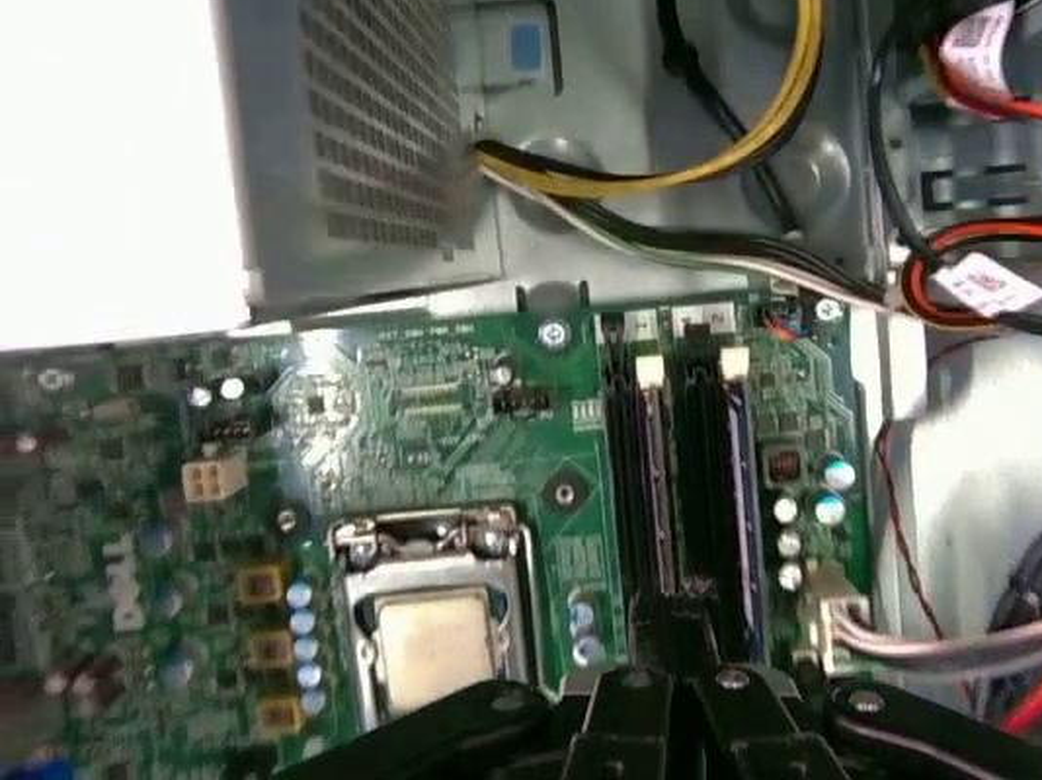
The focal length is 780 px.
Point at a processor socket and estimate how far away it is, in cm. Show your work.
Pixel: (440, 603)
Edge pixels: (350, 625), (532, 593)
Size in the image = sqrt((532 - 350)^2 + (625 - 593)^2) = 185 px
Physical size: about 4.9 cm
Distance from the camera = focal length * physical size / size in the image = 780 * 4.9 / 185 = 20.7 cm
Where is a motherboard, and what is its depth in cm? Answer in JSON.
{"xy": [276, 541], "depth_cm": 20.8}
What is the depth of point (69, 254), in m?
0.062
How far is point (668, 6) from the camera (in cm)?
20.9
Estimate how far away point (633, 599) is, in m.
0.206
